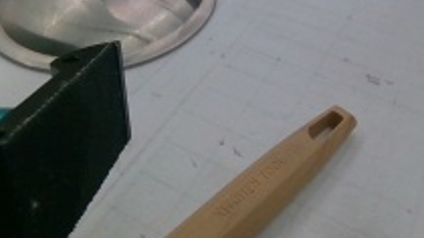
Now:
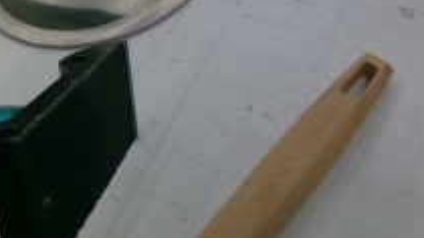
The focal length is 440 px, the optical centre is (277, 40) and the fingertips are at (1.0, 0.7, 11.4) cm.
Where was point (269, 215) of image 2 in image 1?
[229, 229]
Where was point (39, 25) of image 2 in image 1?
[36, 49]
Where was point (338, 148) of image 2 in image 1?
[300, 181]
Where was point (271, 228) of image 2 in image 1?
out of view
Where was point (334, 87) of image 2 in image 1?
[302, 129]
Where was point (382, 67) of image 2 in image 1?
[347, 118]
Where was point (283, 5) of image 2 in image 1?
[263, 61]
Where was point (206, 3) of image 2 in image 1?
[194, 52]
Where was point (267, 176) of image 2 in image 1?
[231, 194]
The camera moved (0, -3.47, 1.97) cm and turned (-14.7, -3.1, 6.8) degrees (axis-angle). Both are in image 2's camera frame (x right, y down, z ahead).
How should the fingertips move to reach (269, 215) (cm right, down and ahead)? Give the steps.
In image 1: (229, 229)
Lens distortion: small
Without the rotation = (229, 229) rotated by (14.7, 3.1, -6.8) degrees = (270, 109)
Parallax in y = 109 - 215 = -106 px
Pixels from centre = 109 - 40 = 69 px
Depth = (focal length · move down - pixels from centre · move ahead) / parallax = (440 · (-3.47) - 69 · 1.97) / (-106) = (-1526.8 - 135.93) / (-106) = -1662.73 / (-106) = 15.7 cm
Right of the camera = (x - centre x) · depth / focal length = (269 - 277) · 15.7 / 440 = -0.3 cm
Down from the camera = (y - centre y) · depth / focal length = (215 - 40) · 15.7 / 440 = 6.2 cm
From the fingertips = (right, down, depth) - fingertips = (-0.3, 6.2, 15.7) - (1.0, 0.7, 11.4) = (-1.3, 5.5, 4.3) cm
If I closed now, would that point be between the fingertips? no
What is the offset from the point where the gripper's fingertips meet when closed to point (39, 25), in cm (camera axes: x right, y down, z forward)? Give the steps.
In image 1: (36, 49)
Lens distortion: small
Without the rotation = (36, 49) rotated by (14.7, 3.1, -6.8) degrees = (58, -37)
Parallax in y = -37 - 25 = -62 px
Pixels from centre = -37 - 40 = -77 px
Depth = (focal length · move down - pixels from centre · move ahead) / parallax = (440 · (-3.47) - (-77) · 1.97) / (-62) = (-1526.8 - (-151.69)) / (-62) = -1375.11 / (-62) = 22.2 cm
Right of the camera = (x - centre x) · depth / focal length = (39 - 277) · 22.2 / 440 = -12.0 cm
Down from the camera = (y - centre y) · depth / focal length = (25 - 40) · 22.2 / 440 = -0.8 cm
From the fingertips = (right, down, depth) - fingertips = (-12.0, -0.8, 22.2) - (1.0, 0.7, 11.4) = (-13.0, -1.5, 10.8) cm
If I closed now, would that point be between the fingertips? no
